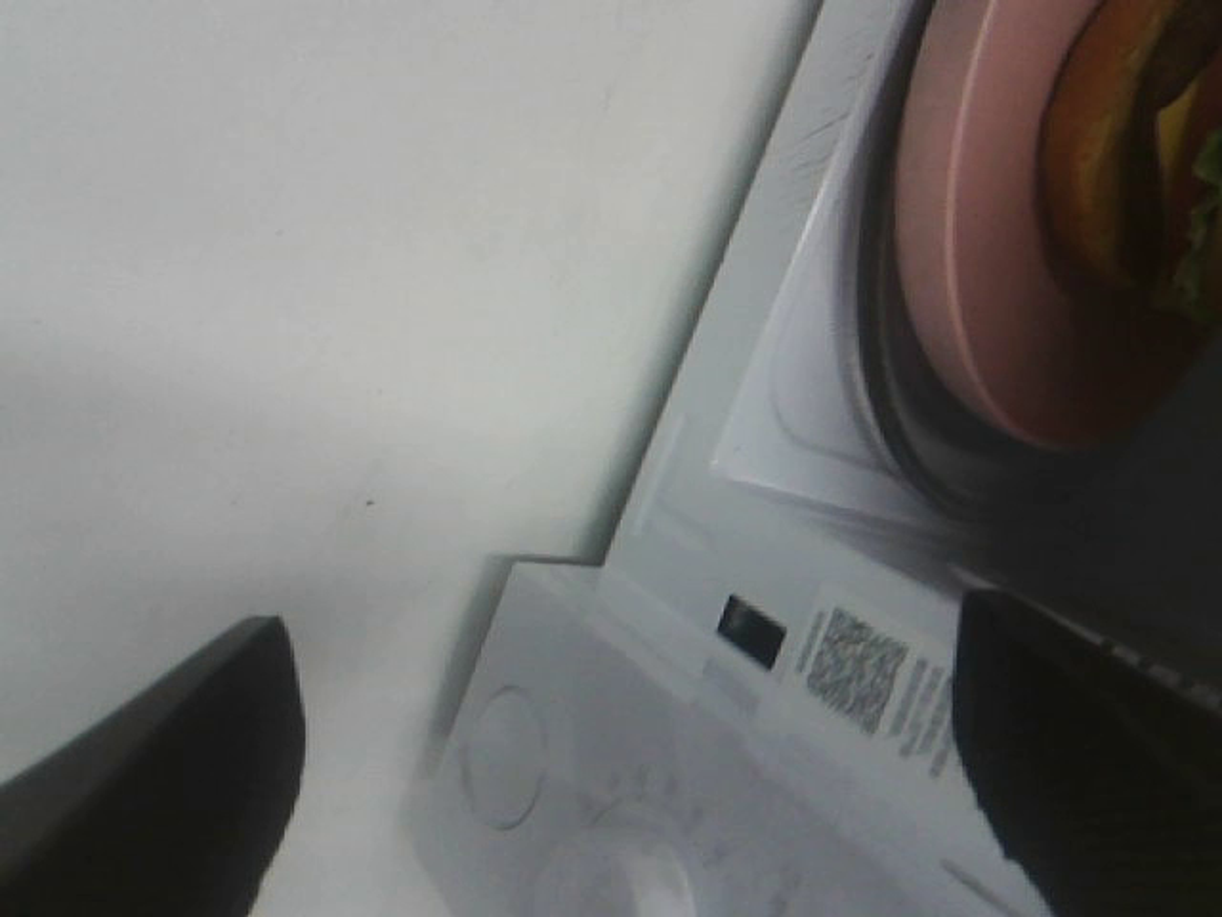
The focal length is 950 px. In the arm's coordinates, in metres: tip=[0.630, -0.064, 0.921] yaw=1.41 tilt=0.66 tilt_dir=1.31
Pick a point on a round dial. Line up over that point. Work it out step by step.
Round dial: at (640, 879)
Where the gripper would land: (215, 345)
Gap right in the picture: about 0.040 m
Gap up in the picture: about -0.100 m
Picture right, in the arm's axes = (cos(yaw), sin(yaw)) = (cos(1.41), sin(1.41)) = (0.160, 0.987)
Picture up, in the arm's axes = (-sin(yaw), cos(yaw)) = (-0.987, 0.160)
Move = gap right * picture right + gap up * picture up = 0.040 * (0.160, 0.987) + (-0.100) * (-0.987, 0.160) = (0.105, 0.023) m
Goal = tip + move = (0.630, -0.064) + (0.105, 0.023) = (0.735, -0.041) m
Distance to move = sqrt(0.105^2 + 0.023^2) = 0.107 m
Lined up before the move (within 0.02 m)? 0.107 >= 0.02, so no
